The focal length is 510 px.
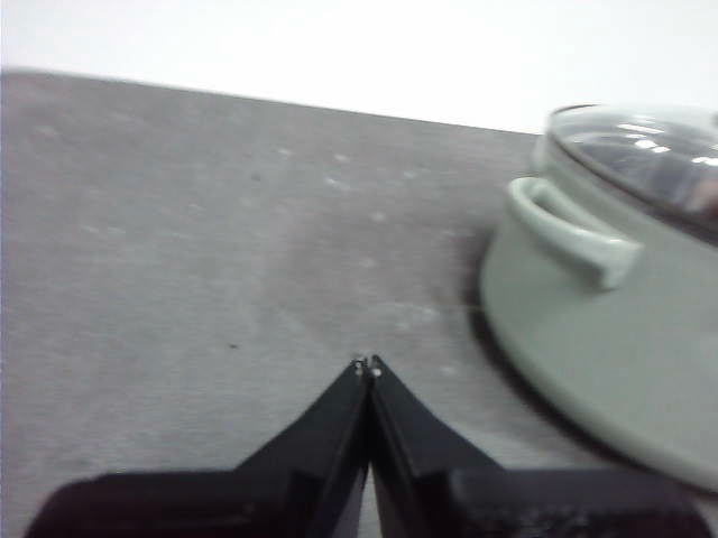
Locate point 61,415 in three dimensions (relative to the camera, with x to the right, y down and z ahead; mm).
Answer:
(-148, 70, 247)

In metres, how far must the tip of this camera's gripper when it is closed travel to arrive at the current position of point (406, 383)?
0.186

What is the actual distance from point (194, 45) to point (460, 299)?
534 mm

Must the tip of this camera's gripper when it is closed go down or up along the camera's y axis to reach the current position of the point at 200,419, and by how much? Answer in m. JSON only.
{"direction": "down", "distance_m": 0.046}

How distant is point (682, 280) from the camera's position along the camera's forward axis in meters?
0.220

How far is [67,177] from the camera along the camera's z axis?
44.2 centimetres

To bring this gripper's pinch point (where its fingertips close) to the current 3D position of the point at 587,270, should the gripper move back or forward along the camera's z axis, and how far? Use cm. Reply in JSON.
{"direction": "forward", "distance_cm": 11.8}

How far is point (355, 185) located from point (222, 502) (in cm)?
49.2

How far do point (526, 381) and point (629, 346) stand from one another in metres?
0.090

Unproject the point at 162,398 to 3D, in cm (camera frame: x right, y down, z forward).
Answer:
(-10.6, 6.7, 26.5)

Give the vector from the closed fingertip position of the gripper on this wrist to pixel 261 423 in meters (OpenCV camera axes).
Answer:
(-0.055, 0.049, 0.140)

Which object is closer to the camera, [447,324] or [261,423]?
[261,423]

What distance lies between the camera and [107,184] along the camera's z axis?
1.455 feet

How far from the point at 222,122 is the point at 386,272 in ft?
1.134

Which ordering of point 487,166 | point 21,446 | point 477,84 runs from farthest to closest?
point 477,84 → point 487,166 → point 21,446

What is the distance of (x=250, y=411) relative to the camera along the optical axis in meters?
0.268

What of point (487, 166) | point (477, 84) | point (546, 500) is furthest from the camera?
point (477, 84)

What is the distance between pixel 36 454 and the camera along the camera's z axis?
0.228 metres

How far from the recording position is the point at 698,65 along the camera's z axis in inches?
31.46

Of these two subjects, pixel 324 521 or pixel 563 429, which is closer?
pixel 324 521

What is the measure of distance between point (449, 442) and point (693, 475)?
0.769 ft

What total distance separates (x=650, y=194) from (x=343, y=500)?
20.2 cm

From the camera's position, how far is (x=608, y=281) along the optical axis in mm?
240

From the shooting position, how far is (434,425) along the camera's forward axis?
93mm

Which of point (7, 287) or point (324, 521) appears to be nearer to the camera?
point (324, 521)

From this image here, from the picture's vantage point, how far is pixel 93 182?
17.46 inches

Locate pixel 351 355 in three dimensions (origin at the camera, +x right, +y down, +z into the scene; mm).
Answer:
(-10, 53, 315)
